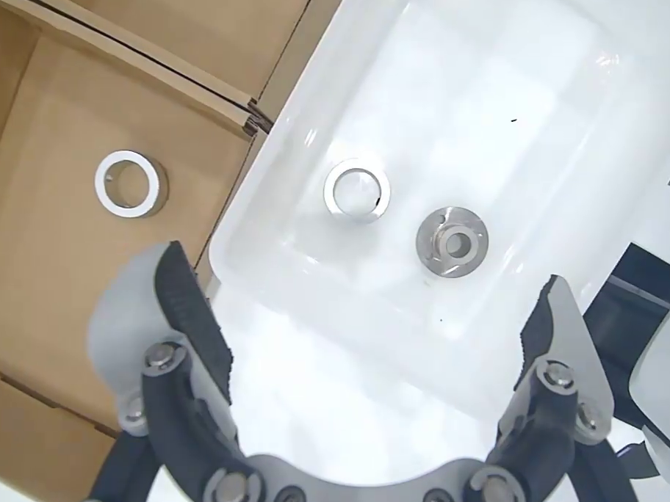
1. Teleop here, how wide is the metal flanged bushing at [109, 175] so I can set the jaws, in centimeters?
Roughly 5.6 centimeters
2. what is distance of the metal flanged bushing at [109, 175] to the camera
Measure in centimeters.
Roughly 26.0 centimeters
